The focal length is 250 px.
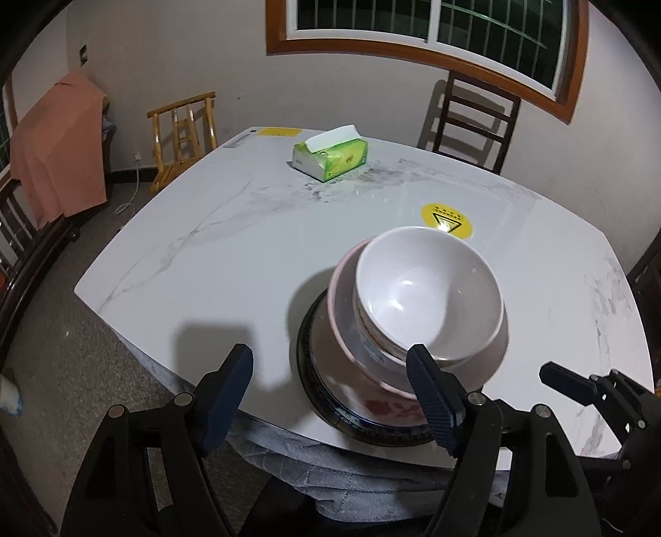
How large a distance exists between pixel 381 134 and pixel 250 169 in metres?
0.86

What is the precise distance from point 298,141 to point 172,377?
0.62 m

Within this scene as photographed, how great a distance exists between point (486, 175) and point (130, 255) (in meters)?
0.84

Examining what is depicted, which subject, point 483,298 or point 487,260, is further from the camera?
point 487,260

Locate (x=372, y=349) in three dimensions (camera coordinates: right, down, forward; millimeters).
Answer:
(27, 44, 157)

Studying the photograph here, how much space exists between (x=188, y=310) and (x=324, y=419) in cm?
20.7

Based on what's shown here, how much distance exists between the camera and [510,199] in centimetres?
49.0

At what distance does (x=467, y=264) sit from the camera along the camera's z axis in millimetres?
192

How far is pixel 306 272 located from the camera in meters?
0.33

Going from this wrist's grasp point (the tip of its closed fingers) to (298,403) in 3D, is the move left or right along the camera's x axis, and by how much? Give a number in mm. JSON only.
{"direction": "left", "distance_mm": 29}

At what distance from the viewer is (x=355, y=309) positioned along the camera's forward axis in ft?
0.55

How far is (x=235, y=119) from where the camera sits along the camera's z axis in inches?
45.57

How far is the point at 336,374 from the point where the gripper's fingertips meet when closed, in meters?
0.09

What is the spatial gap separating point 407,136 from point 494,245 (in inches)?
37.03

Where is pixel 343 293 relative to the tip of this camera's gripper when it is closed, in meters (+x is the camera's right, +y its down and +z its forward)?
(0.010, -0.026, 0.050)

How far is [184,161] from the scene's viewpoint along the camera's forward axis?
3.816 feet

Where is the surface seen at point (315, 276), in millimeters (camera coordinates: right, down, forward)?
(-18, -6, 322)

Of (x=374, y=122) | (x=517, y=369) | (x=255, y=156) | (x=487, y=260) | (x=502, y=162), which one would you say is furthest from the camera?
(x=374, y=122)

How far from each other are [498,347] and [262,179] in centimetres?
48.5

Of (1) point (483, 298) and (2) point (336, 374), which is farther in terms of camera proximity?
(2) point (336, 374)

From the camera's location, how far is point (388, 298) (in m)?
0.21

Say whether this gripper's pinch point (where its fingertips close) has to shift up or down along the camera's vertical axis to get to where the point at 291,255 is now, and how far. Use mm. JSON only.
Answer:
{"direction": "up", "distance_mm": 69}

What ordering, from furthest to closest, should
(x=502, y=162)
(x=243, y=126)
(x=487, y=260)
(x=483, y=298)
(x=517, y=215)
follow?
(x=243, y=126)
(x=502, y=162)
(x=517, y=215)
(x=487, y=260)
(x=483, y=298)

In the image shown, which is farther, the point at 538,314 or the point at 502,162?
the point at 502,162

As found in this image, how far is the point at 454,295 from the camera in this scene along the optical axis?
201 millimetres

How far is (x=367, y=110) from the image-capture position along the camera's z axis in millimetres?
1003

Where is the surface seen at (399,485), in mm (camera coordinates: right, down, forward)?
(71, 208, 189)
